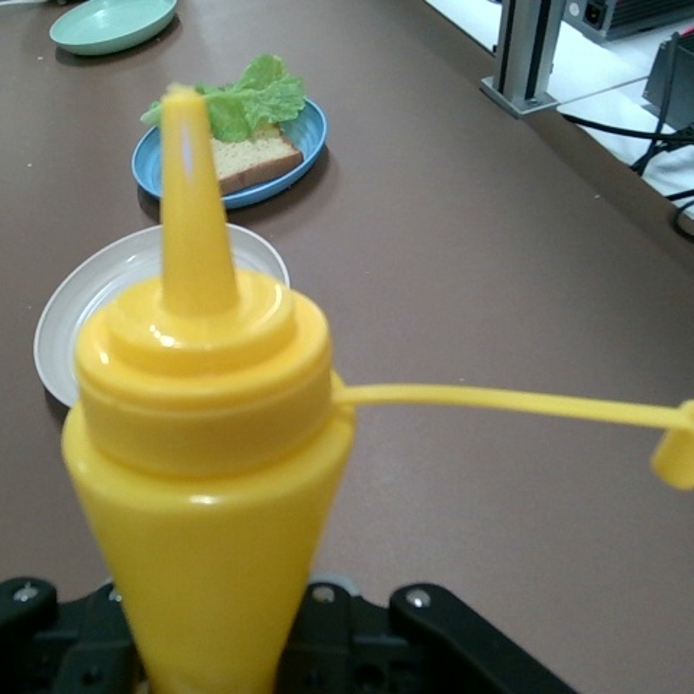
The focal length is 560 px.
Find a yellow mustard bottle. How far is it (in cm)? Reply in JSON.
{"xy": [207, 434], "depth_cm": 6.9}
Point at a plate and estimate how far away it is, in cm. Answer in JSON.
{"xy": [307, 130], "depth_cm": 56.0}
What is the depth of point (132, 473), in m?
0.073
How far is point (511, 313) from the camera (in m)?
0.397
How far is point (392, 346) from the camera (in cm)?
39.7
